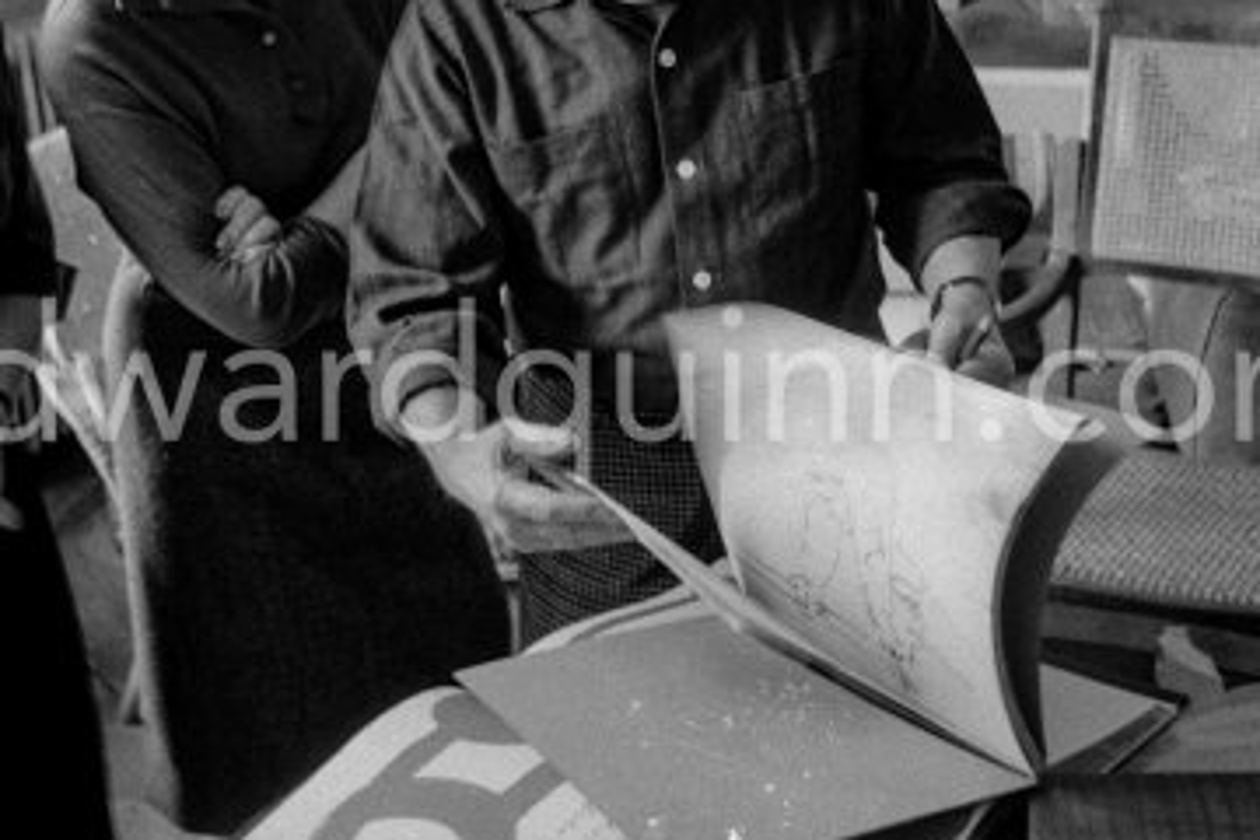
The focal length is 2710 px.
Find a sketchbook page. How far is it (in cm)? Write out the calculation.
Position in the image: (869, 505)
Opposite edges: (729, 306), (1037, 761)
Apparent span = √((1037 − 729)² + (761 − 306)²) = 549 px
True span ≈ 38.8 cm
Distance = focal length × true span / apparent span = 2710 × 38.8 / 549 = 191.5 cm
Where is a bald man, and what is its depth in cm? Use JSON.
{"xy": [652, 145], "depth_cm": 241.5}
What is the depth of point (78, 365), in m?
3.525
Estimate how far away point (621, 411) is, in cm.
250.2
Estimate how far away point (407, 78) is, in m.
2.459
